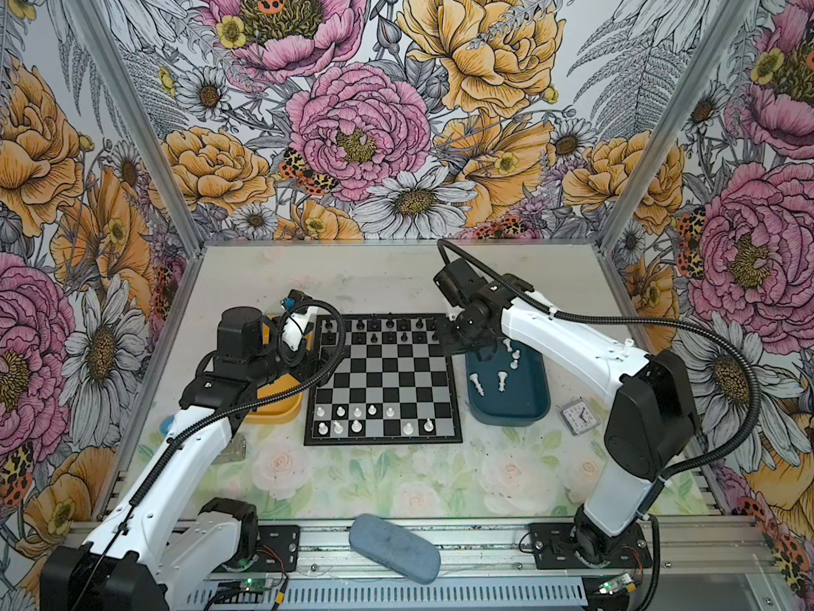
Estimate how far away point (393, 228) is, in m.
1.244
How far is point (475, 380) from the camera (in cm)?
95.1
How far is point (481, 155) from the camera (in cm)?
106.5
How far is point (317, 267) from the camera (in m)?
1.218
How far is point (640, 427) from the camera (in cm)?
45.9
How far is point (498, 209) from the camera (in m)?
1.193
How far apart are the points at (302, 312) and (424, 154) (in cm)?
57.0
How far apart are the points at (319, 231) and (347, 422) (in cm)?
58.1
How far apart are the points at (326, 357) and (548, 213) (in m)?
0.816
